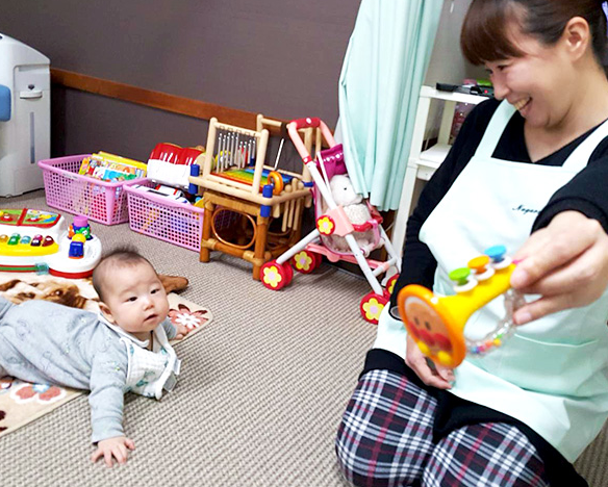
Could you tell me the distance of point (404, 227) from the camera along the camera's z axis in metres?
1.80

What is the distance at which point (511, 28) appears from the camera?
80cm

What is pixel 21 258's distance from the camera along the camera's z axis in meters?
1.70

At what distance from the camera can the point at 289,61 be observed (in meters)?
2.02

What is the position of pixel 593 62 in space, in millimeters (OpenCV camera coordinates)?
(417, -260, 851)

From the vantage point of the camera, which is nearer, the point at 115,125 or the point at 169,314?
the point at 169,314

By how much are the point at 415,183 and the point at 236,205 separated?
56cm

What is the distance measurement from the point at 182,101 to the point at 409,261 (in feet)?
4.89

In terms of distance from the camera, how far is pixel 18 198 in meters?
2.43

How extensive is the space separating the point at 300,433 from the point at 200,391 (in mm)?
244

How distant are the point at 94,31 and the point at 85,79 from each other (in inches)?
7.9

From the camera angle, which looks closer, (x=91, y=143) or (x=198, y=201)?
(x=198, y=201)

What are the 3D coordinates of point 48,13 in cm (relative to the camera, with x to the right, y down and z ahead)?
(-111, -100, 258)

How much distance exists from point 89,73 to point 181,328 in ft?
4.97

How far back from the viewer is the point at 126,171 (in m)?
2.31

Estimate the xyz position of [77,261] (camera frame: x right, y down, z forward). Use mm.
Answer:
(-652, 52, 1713)

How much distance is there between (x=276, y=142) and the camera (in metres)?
2.13

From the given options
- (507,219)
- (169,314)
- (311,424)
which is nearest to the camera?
(507,219)

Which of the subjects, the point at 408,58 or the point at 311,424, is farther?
the point at 408,58

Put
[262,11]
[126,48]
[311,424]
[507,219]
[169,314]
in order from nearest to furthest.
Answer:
[507,219], [311,424], [169,314], [262,11], [126,48]

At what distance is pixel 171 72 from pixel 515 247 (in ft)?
5.78

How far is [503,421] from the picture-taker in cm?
92

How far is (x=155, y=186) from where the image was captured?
7.39ft
